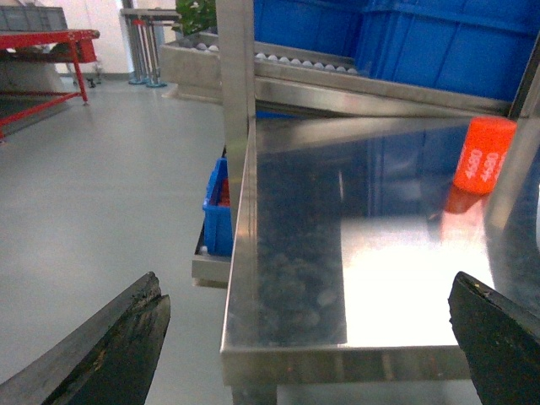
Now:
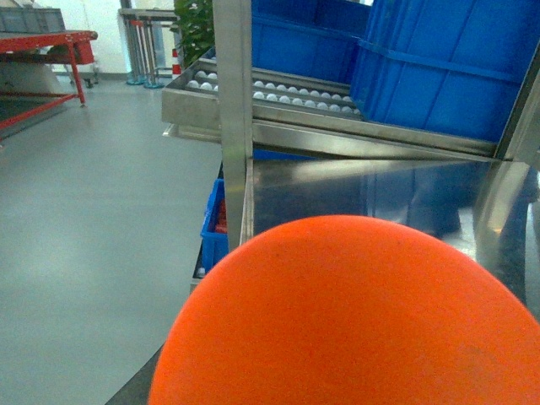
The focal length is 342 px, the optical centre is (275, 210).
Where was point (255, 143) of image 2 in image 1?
[257, 100]
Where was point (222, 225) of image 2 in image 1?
[224, 203]
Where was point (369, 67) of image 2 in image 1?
[375, 29]
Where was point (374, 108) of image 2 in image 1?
[381, 68]
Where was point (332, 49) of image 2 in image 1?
[335, 21]
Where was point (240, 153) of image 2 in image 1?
[243, 113]
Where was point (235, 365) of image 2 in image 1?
out of view
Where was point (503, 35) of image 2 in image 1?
out of view
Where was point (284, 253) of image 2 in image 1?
moved
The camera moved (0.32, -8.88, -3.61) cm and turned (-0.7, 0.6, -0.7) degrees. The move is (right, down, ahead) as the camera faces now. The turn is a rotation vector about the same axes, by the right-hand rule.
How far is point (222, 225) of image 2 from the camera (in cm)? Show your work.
Match in image 1: (224, 203)
Lens distortion: small
With the camera's turn undone = (224, 203) rotated by (0.7, -0.6, 0.7) degrees = (220, 198)
Parallax in y = 198 − 225 = -27 px
Pixels from centre = 198 − 210 = -12 px
Depth = (focal length × move down − pixels from centre × move ahead) ÷ parallax = (342 × (-8.88) − (-12) × (-3.61)) ÷ (-27) = (-3036.96 − 43.32) ÷ (-27) = -3080.28 ÷ (-27) = 114.1 cm
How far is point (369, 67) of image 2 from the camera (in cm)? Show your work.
Match in image 1: (375, 29)
Lens distortion: small
With the camera's turn undone = (375, 29) rotated by (0.7, -0.6, 0.7) degrees = (374, 25)
Parallax in y = 25 − 67 = -42 px
Pixels from centre = 25 − 210 = -185 px
Depth = (focal length × move down − pixels from centre × move ahead) ÷ parallax = (342 × (-8.88) − (-185) × (-3.61)) ÷ (-42) = (-3036.96 − 667.85) ÷ (-42) = -3704.81 ÷ (-42) = 88.2 cm
